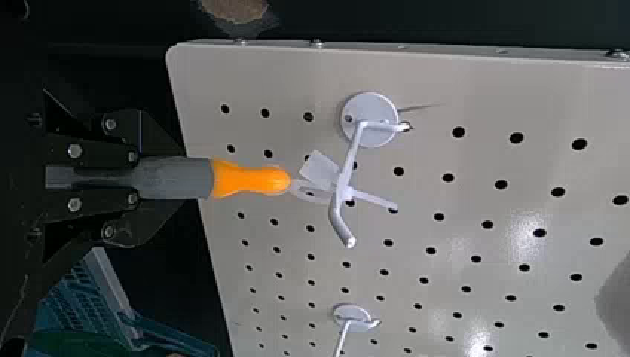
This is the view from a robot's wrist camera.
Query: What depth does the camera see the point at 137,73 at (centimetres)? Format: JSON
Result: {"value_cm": 23.1}
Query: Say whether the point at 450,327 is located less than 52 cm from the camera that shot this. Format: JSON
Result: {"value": true}
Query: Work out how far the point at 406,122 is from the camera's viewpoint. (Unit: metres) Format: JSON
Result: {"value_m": 0.182}
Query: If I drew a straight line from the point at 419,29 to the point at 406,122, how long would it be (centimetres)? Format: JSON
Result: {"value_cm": 5.3}
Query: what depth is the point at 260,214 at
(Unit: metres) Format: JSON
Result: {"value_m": 0.251}
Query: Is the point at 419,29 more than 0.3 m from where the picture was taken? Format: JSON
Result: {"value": false}
